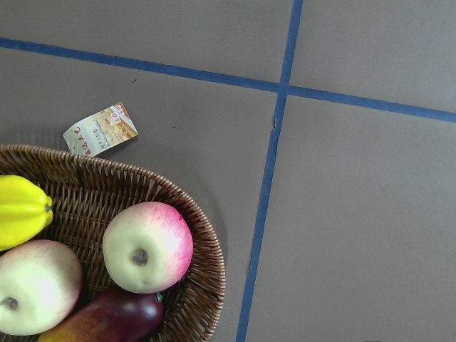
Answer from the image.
The pink apple at column 147, row 241 has a width of 3.0 inches.
The camera sees the pink apple at column 147, row 241 at a depth of 10.8 inches.
The Euclidean distance from the pink apple at column 147, row 241 to the brown wicker basket at column 89, row 189 measures 4.3 inches.
